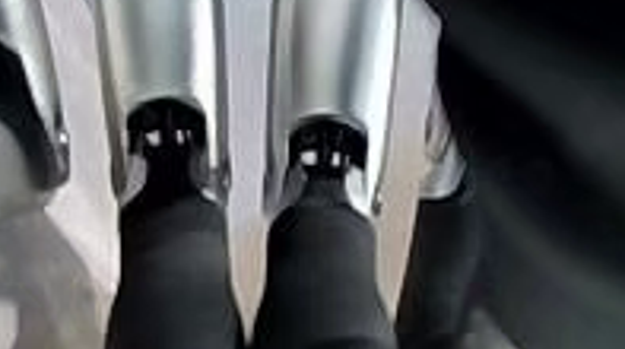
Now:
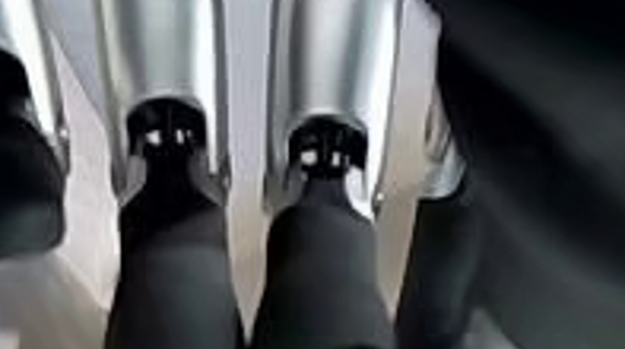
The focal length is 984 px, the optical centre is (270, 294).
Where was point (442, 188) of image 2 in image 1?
on the gripper
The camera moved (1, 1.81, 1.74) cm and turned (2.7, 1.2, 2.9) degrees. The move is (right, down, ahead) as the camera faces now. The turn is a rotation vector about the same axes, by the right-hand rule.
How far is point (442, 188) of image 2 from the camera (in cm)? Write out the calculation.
In image 1: it moves with the camera, so can't triangulate
Depth ≈ 10.8 cm
